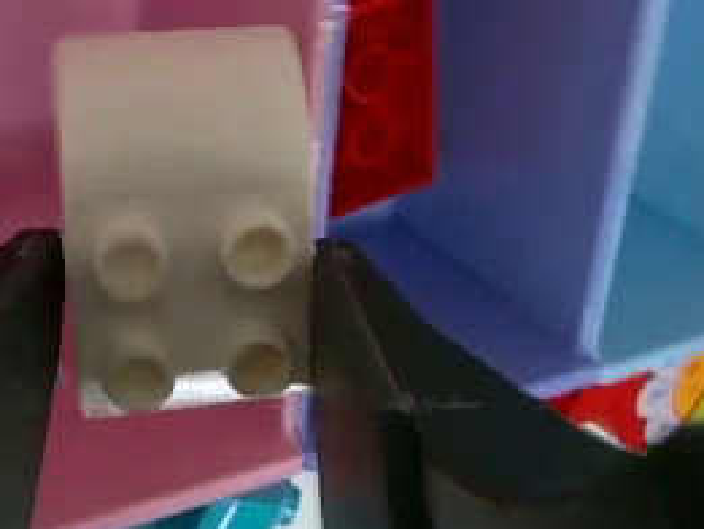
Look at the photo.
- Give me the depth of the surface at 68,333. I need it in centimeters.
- Approx. 15.2 cm
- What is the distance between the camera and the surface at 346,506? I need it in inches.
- Approx. 3.9 in
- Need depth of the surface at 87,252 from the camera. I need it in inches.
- Approx. 5.2 in
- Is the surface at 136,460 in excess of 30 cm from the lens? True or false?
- False
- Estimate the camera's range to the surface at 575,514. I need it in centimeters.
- Approx. 4.5 cm
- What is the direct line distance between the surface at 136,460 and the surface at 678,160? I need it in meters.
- Approx. 0.177 m
